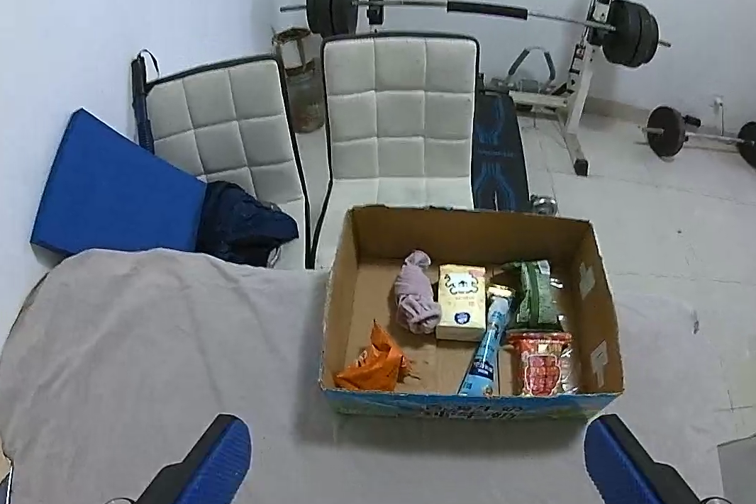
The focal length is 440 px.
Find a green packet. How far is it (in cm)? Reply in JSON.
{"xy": [530, 290], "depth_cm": 56.5}
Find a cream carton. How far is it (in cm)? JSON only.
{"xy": [462, 301], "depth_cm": 56.2}
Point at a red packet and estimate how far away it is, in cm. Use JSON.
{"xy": [540, 365], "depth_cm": 52.6}
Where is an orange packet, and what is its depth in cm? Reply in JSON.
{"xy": [374, 361], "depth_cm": 50.0}
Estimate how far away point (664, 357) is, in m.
0.564
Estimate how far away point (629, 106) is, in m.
2.106
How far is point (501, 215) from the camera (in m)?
0.564
